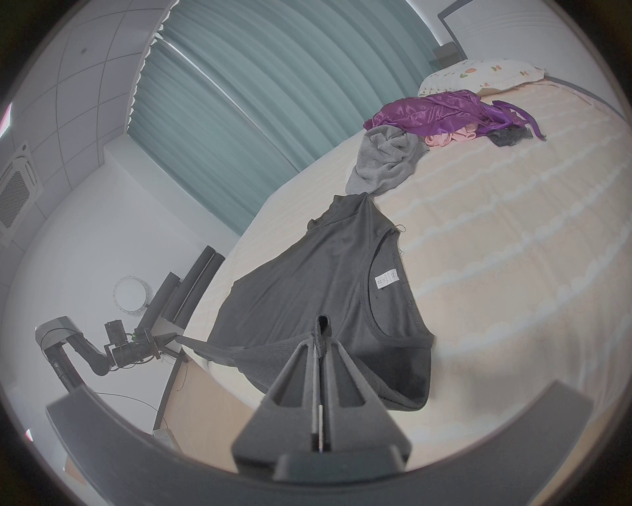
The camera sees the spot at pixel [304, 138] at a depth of 4.7 feet.
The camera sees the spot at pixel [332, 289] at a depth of 0.9 feet.
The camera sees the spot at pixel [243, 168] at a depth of 6.1 feet.
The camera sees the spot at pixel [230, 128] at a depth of 4.9 feet.
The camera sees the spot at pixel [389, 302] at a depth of 0.7 feet.
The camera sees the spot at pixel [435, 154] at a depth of 1.0 feet.
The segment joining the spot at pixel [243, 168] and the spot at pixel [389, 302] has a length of 7.2 feet.
